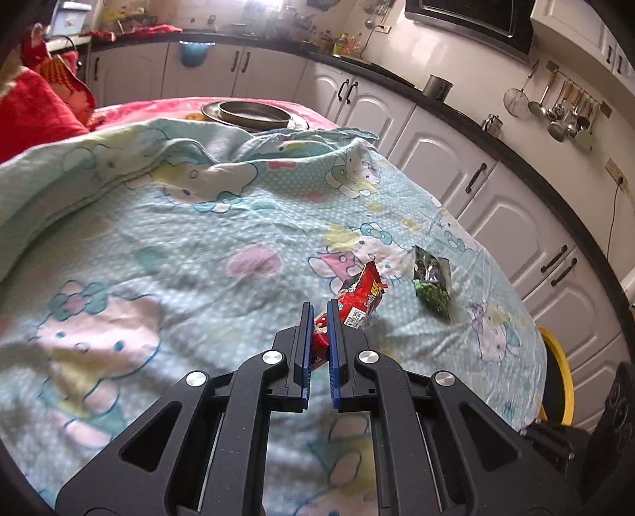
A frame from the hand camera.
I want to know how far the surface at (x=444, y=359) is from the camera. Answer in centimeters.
roughly 17.5 centimeters

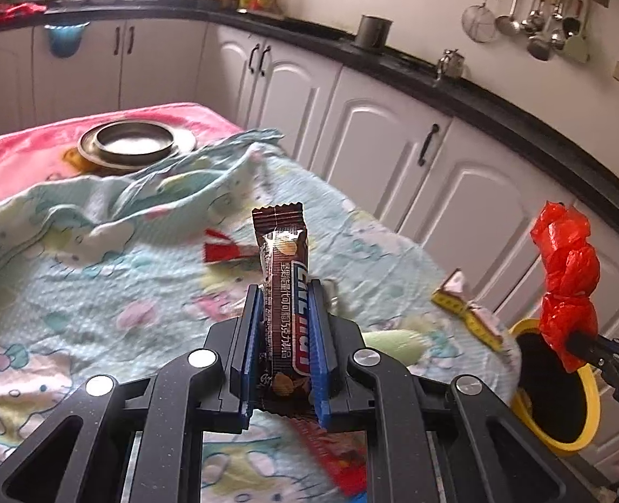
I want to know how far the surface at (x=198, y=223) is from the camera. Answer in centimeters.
roughly 37.4 centimeters

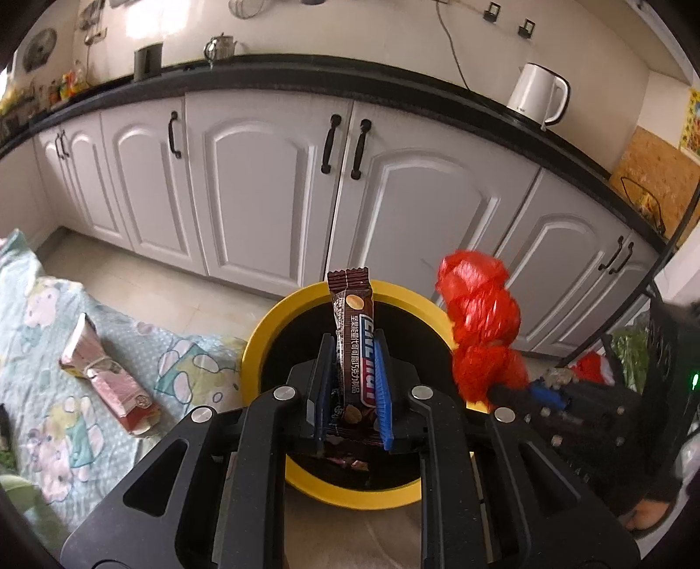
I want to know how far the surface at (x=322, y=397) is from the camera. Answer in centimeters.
roughly 7.8 centimeters

